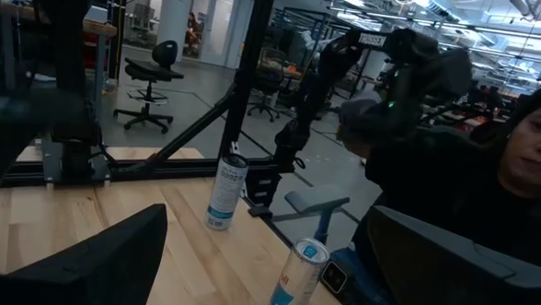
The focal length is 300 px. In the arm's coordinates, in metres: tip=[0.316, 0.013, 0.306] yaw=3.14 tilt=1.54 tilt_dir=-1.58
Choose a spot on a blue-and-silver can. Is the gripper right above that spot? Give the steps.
Blue-and-silver can: pixel (308, 254)
Where the gripper would land: below the image
Gap right in the image ≈ 0.113 m
Gap up in the image ≈ 0.243 m
Image right, in the arm's axes = (cos(yaw), sin(yaw)) = (cos(3.14), sin(3.14)) = (-1.000, 0.002)
Image up, in the arm's axes = (-sin(yaw), cos(yaw)) = (-0.002, -1.000)
Move = gap right × image right + gap up × image up = 0.113 × (-1.000, 0.002) + 0.243 × (-0.002, -1.000) = (-0.113, -0.243) m
New position = tip + move = (0.316, 0.013) + (-0.113, -0.243) = (0.203, -0.230) m
Length of the move = √((-0.113)² + (-0.243)²) = 0.268 m
Lined up (within 0.02 m)? 0.268 ≥ 0.02, so no
